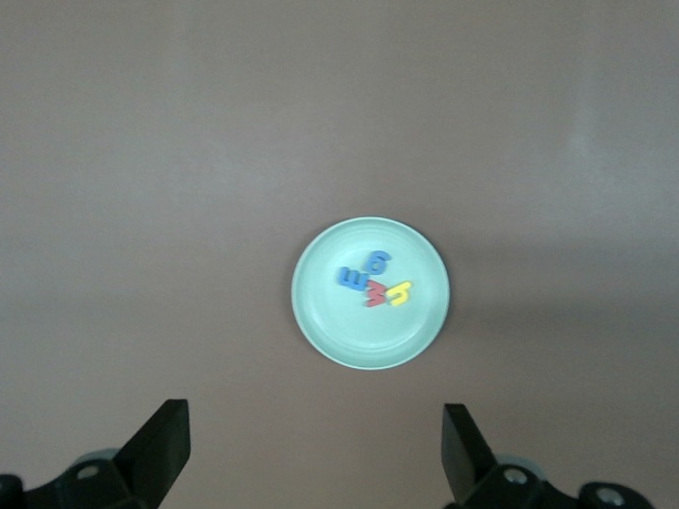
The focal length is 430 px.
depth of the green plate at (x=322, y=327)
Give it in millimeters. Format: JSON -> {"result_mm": 578}
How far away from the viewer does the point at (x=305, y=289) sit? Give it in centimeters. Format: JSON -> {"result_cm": 56.9}
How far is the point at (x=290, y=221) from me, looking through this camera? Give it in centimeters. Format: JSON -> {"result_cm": 57.4}
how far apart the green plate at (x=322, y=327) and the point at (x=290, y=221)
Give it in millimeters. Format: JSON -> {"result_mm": 149}
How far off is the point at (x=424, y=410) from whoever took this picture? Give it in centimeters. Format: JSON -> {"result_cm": 58.8}
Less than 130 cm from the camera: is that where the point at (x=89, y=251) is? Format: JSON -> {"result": true}
